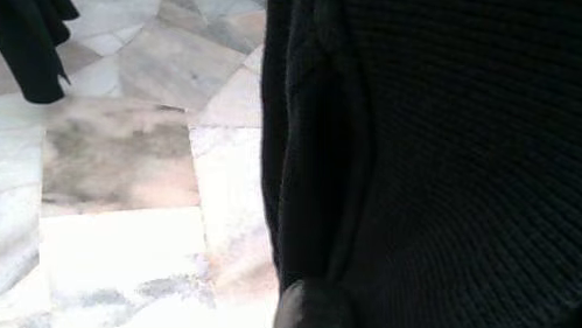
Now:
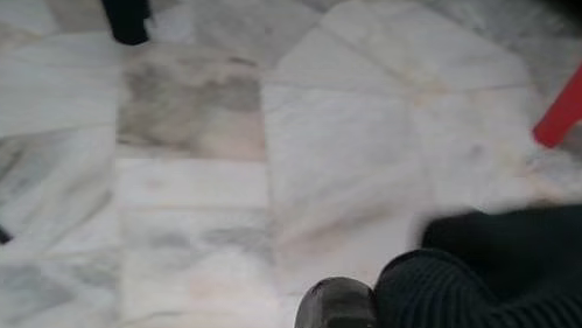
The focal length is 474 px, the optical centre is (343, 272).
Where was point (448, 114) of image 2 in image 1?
hidden
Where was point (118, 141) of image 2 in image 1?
[43, 201]
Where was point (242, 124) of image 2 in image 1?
[172, 170]
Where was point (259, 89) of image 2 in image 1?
[188, 134]
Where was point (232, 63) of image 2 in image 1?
[159, 111]
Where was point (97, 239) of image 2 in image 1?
[24, 305]
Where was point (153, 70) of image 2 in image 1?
[77, 126]
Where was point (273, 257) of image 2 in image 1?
[212, 302]
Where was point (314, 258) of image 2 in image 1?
[255, 298]
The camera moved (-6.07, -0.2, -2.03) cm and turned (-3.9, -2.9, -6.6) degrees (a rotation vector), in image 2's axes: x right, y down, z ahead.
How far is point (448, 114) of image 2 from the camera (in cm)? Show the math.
Same point in image 1: hidden, so can't triangulate
Depth ≈ 101.0 cm
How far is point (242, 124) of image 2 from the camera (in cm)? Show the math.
Same point in image 1: (172, 170)
Lens distortion: small
With the camera's turn undone = (172, 170) rotated by (3.9, 2.9, 6.6) degrees = (210, 120)
Disparity in x = 210 - 242 = -32 px
Pixels from centre = 210 - 343 = -133 px
Depth = (focal length * move right - pixels from centre * move ahead) / disparity = (474 * (-6.07) - (-133) * (-2.03)) / (-32) = (-2877.18 - 269.99) / (-32) = -3147.17 / (-32) = 98.3 cm
